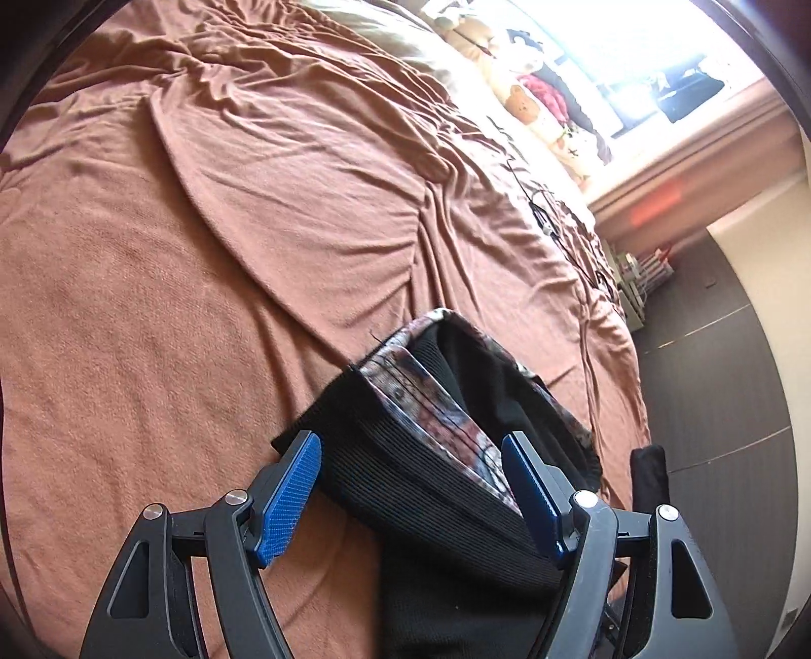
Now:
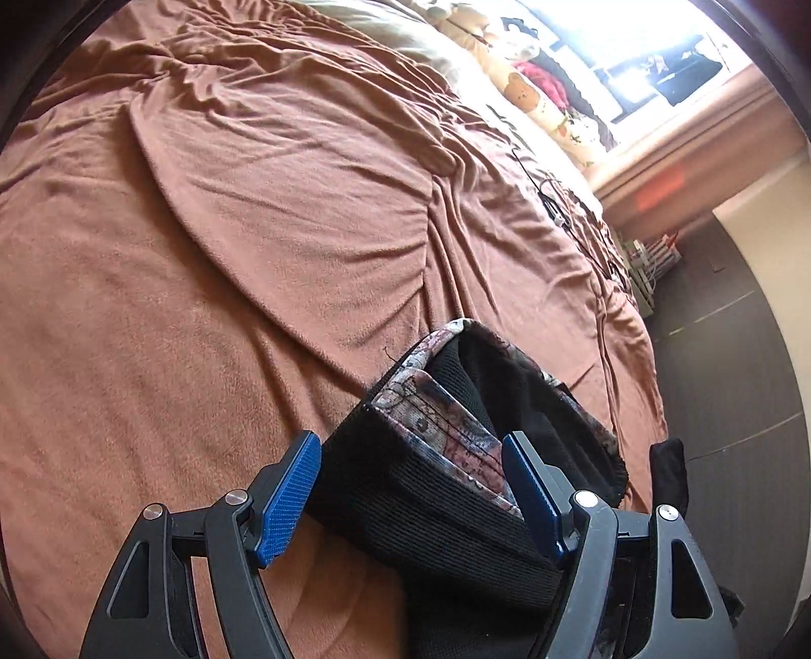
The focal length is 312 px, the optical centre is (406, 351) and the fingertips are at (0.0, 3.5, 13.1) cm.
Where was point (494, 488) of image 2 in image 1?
[465, 460]
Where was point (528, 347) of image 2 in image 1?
[506, 342]
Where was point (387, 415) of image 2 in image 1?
[369, 381]
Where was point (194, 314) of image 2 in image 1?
[204, 289]
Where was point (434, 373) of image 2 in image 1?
[412, 352]
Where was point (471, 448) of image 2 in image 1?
[443, 421]
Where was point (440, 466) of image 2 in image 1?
[414, 432]
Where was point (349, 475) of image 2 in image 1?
[332, 431]
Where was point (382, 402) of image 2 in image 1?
[365, 371]
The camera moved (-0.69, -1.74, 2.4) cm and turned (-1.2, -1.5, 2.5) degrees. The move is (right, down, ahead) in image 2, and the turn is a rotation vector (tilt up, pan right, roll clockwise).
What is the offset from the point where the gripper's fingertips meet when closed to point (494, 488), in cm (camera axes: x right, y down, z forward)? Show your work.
In image 1: (465, 460)
Lens distortion: too large to triangulate
Depth by eye ≈ 17.4 cm
Right of the camera ≈ 5.4 cm
Down from the camera ≈ 8.5 cm
From the fingertips = (right, down, depth) − fingertips = (5.4, 8.5, 17.4) − (0.0, 3.5, 13.1) = (5.4, 5.0, 4.3) cm
Between the fingers? no
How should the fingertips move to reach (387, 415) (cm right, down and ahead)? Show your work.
In image 1: (369, 381)
Lens distortion: small
Corrected for the turn = (369, 381) rotated by (1.2, 1.5, -2.5) degrees = (379, 376)
Parallax in y = 376 − 415 = -39 px
Pixels from centre = 376 − 351 = 25 px
Depth = (focal length × move down − pixels from centre × move ahead) / parallax = (312 × (-1.74) − 25 × 2.4) / (-39) = (-542.88 − 60) / (-39) = -602.88 / (-39) = 15.5 cm
Right of the camera = (x − centre x) × depth / focal length = (387 − 406) × 15.5 / 312 = -0.9 cm
Down from the camera = (y − centre y) × depth / focal length = (415 − 351) × 15.5 / 312 = 3.2 cm
From the fingertips = (right, down, depth) − fingertips = (-0.9, 3.2, 15.5) − (0.0, 3.5, 13.1) = (-0.9, -0.3, 2.4) cm
Between the fingers? no
